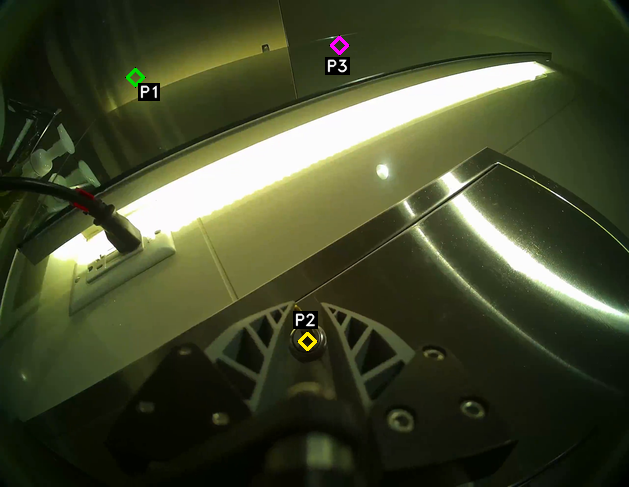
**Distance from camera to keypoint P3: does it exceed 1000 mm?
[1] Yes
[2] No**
2

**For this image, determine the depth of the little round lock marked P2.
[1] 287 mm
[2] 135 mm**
2

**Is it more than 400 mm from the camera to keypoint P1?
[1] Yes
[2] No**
1

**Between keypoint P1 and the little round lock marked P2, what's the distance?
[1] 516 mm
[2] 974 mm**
2

